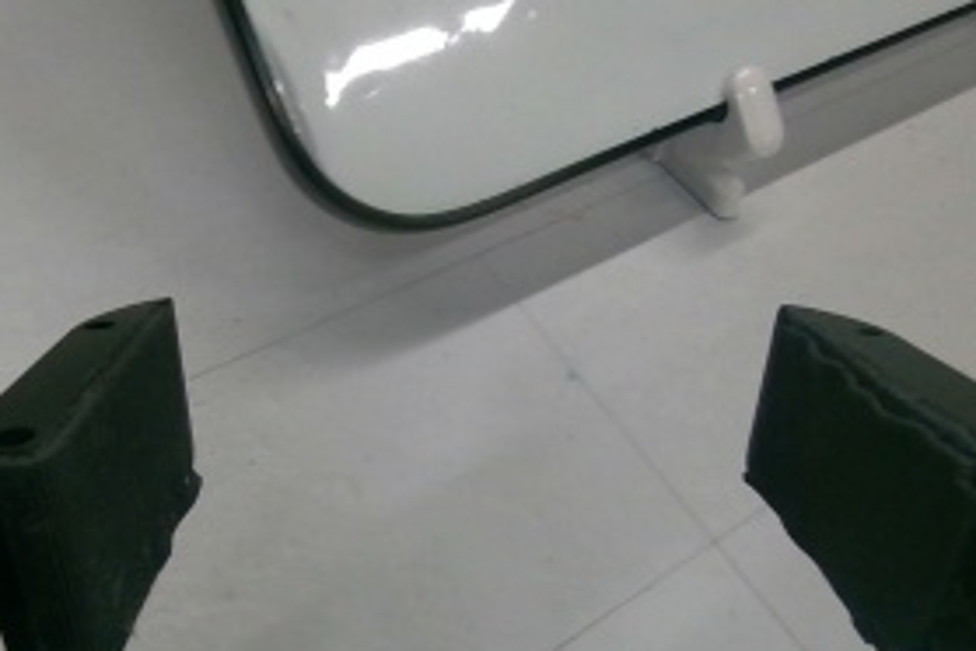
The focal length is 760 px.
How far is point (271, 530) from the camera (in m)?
0.15
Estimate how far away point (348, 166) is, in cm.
15.3
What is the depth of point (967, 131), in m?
0.24
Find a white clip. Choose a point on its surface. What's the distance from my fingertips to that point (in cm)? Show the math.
Where the fingertips would meet: at (460, 387), depth ≈ 10.8 cm
White clip: at (701, 155), depth ≈ 20.6 cm
Ahead = object depth − fingertip depth = 20.6 − 10.8 = 9.8 cm
Right of the fingertips ≈ 7.0 cm
Down from the fingertips ≈ -6.7 cm
Distance = √(ahead² + right² + down²) = √(9.8² + 7.0² + (-6.7)²) = 13.8 cm
